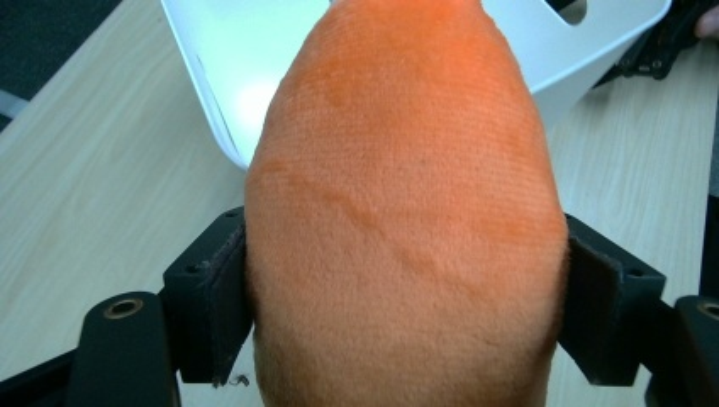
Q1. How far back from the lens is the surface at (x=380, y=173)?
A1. About 2.6 in.

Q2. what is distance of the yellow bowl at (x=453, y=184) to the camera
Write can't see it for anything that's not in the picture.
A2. can't see it

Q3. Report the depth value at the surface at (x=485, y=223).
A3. About 2.6 in.

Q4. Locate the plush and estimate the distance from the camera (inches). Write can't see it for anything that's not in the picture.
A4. (x=407, y=221), 2.5 in

